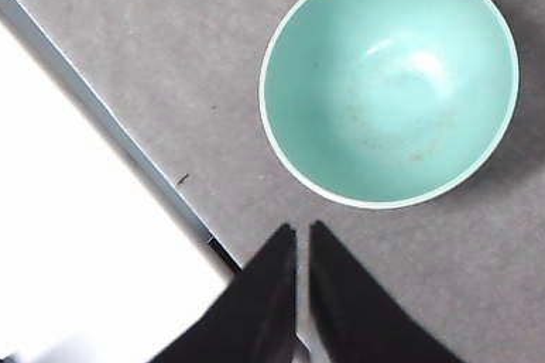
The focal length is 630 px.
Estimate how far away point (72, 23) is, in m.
0.433
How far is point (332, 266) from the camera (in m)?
0.101
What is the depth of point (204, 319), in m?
0.086
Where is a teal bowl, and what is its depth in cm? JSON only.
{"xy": [390, 72], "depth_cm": 34.9}
